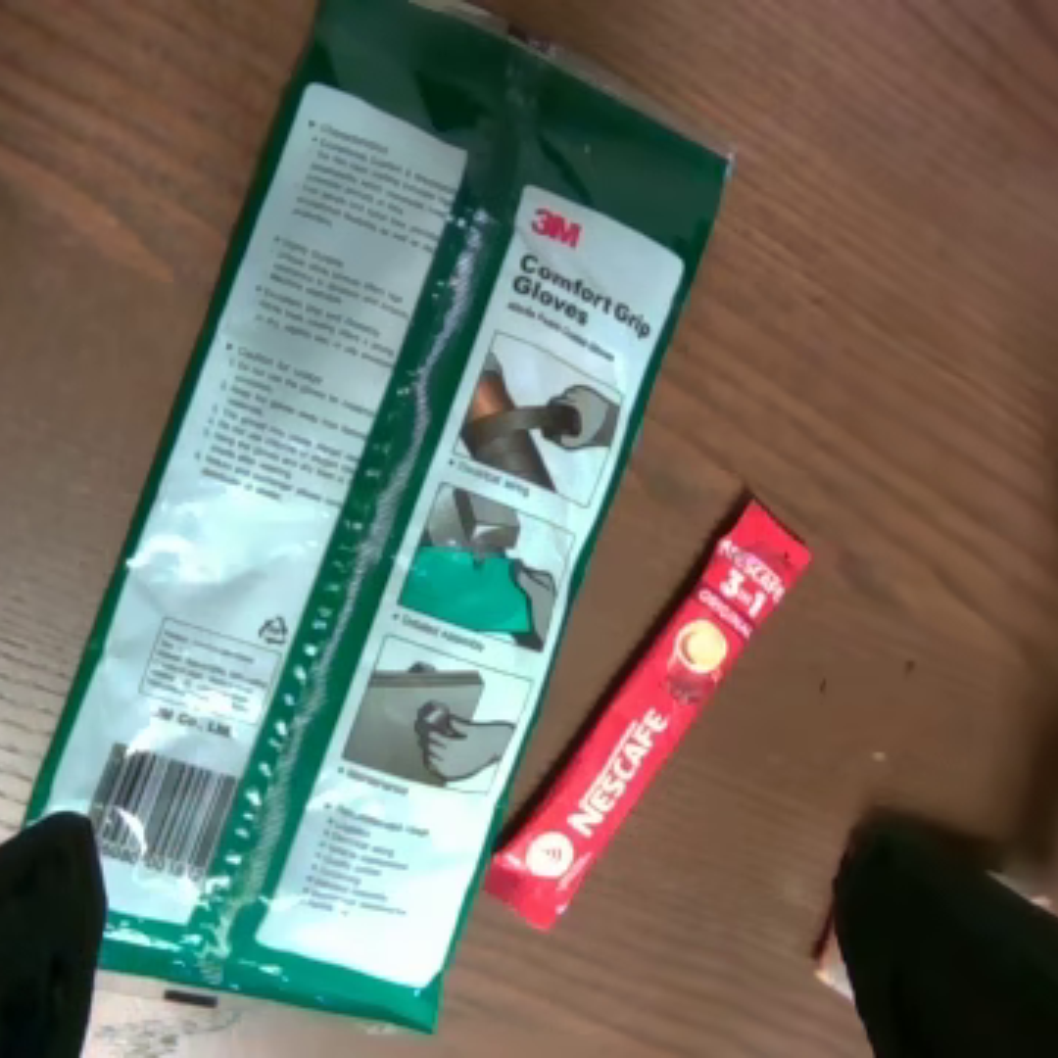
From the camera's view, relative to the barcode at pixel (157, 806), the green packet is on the right.
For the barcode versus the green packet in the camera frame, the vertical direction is down.
